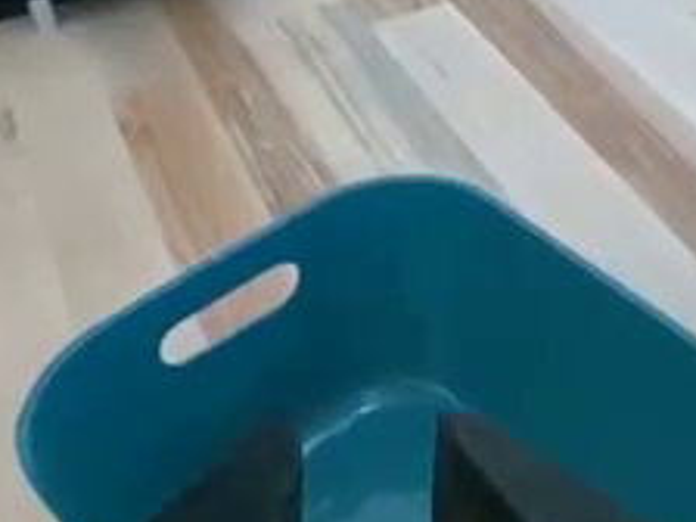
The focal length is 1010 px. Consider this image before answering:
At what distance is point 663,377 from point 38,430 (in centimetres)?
15.7

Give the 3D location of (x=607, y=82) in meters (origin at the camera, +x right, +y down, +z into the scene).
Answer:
(0.114, -0.079, 0.459)

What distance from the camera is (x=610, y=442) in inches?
11.22

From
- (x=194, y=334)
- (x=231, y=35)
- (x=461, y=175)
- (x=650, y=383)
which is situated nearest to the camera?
(x=650, y=383)

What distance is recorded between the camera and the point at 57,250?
0.407 m

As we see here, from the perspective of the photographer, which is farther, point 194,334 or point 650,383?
point 194,334

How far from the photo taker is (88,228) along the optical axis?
415mm

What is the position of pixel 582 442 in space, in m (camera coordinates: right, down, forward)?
(0.067, 0.052, 0.294)

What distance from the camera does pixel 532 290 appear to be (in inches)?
11.27

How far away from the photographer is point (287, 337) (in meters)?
0.305

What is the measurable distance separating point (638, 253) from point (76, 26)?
0.313 m

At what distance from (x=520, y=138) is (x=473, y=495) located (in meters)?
0.358

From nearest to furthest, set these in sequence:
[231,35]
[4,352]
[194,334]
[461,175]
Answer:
[194,334] < [4,352] < [461,175] < [231,35]

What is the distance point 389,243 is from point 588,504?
223 millimetres

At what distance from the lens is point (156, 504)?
0.295m

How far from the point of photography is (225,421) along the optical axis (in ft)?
0.993

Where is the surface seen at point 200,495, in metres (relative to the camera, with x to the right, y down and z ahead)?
(-0.012, 0.019, 0.082)

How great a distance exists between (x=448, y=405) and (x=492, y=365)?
2.5cm

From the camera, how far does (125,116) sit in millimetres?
468

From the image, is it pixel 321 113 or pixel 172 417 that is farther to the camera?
pixel 321 113

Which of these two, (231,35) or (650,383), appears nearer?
(650,383)

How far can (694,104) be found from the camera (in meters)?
0.443

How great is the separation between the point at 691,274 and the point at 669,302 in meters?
0.017
